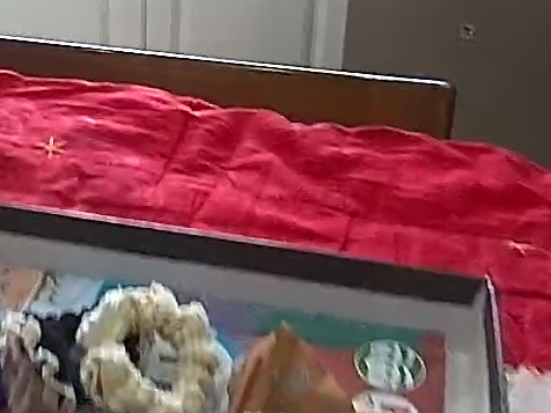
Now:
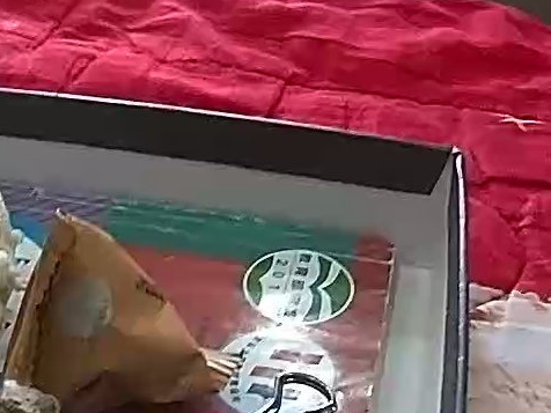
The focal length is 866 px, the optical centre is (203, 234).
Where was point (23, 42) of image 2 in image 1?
[148, 177]
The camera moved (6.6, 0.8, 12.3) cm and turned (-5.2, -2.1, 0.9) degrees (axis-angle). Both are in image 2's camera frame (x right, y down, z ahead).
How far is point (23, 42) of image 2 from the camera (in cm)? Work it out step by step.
Same point in image 1: (148, 177)
Lens distortion: too large to triangulate
Depth by eye ≈ 37.4 cm
